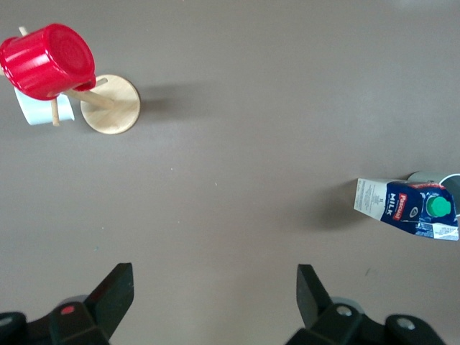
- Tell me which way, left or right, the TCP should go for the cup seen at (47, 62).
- Left
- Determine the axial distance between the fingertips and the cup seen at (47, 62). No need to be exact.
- Approx. 15cm
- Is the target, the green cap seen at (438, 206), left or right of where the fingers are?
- Right
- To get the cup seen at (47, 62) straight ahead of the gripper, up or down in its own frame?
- Up
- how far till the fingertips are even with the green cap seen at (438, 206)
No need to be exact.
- Approx. 26cm
